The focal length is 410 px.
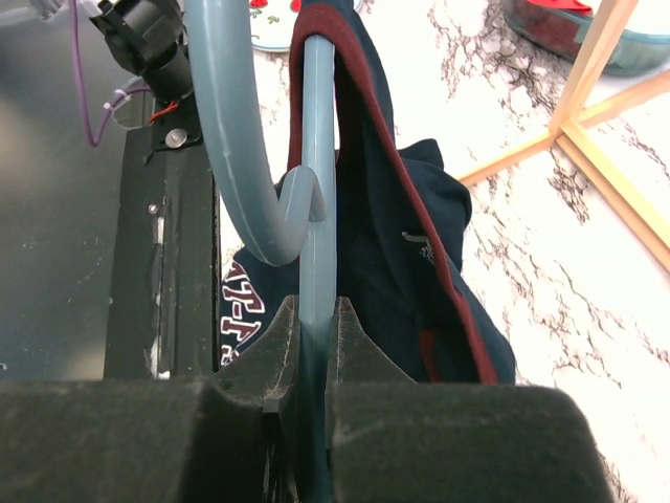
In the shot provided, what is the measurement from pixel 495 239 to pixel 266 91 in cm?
35.0

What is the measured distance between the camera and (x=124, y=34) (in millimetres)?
432

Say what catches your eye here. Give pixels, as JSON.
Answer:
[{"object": "hanger", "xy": [316, 157]}]

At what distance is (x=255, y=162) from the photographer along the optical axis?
63 mm

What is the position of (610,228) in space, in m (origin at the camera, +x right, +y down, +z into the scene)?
(0.266, -0.024, 0.396)

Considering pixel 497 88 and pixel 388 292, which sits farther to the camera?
pixel 497 88

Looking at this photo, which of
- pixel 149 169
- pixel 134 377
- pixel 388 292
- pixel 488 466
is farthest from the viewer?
pixel 149 169

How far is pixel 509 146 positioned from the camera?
449mm

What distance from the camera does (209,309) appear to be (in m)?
0.443

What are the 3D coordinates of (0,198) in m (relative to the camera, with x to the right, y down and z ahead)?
(-0.463, -0.076, 0.557)

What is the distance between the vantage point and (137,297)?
46.1cm

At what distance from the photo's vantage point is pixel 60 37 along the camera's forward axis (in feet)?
2.205

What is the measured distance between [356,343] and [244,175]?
0.053 meters

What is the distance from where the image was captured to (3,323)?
0.481m

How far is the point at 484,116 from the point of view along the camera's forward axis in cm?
46.9

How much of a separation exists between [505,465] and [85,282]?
1.800ft

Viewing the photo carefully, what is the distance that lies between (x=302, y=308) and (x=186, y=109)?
510 mm

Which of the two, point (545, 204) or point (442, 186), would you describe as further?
point (545, 204)
